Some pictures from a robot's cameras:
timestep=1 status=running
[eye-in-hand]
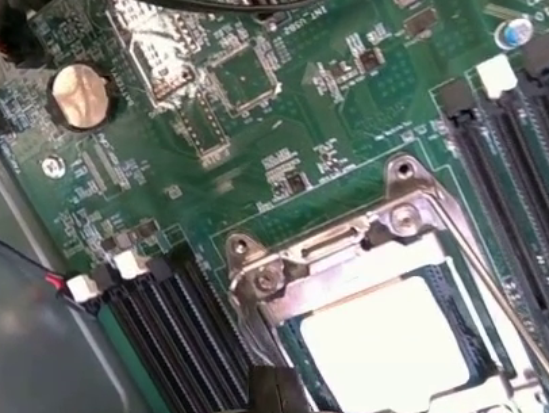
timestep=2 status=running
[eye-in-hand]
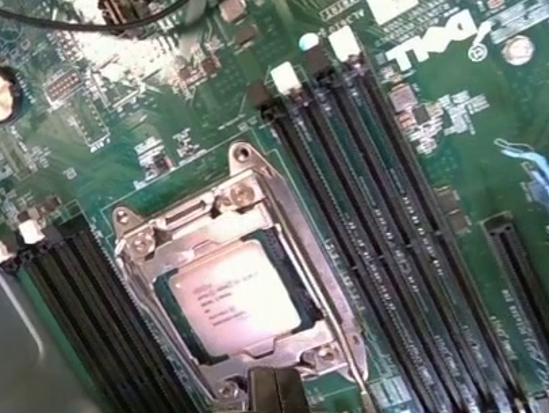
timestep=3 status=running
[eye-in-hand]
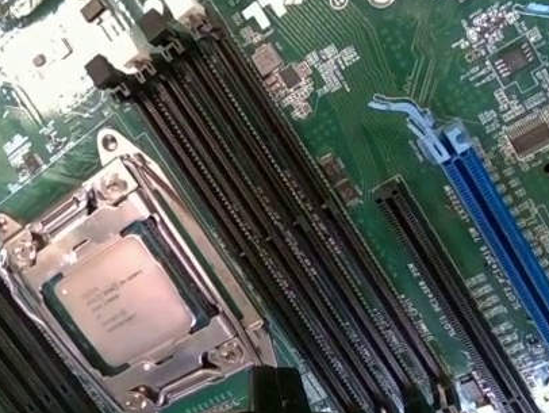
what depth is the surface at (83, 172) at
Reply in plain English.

The z-distance from the camera to the surface at (83, 172) is 18 centimetres.

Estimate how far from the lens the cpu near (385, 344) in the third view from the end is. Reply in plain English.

Seen from the camera, the cpu near (385, 344) in the third view from the end lies at a depth of 17 centimetres.

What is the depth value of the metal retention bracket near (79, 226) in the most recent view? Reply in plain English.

Looking through the camera, the metal retention bracket near (79, 226) in the most recent view is about 18 centimetres away.

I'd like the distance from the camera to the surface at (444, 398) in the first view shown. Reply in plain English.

In camera coordinates, the surface at (444, 398) in the first view shown has a depth of 17 centimetres.

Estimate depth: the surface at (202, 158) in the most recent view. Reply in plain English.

The surface at (202, 158) in the most recent view appears at a camera distance of 17 centimetres.

